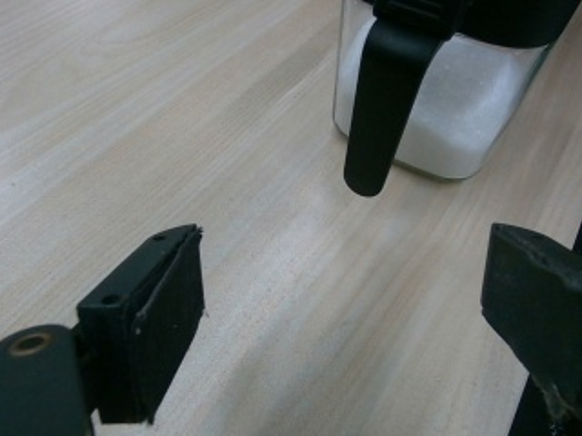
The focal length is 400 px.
Of the point at <31, 113> and the point at <390, 387>, the one with the larger depth is the point at <31, 113>.
In this image, the depth of the point at <148, 286> is roughly seven centimetres.
Judging by eye, the point at <388, 356> is thirteen centimetres from the camera.
The point at <371, 257> lies at roughly fifteen centimetres from the camera.
The estimated depth of the point at <4, 42> from the camera is twenty-three centimetres.
The distance between the lens and the point at <215, 395> is thirteen centimetres.
A string stretched from the point at <371, 257> to the point at <4, 42> would measure twenty-four centimetres.
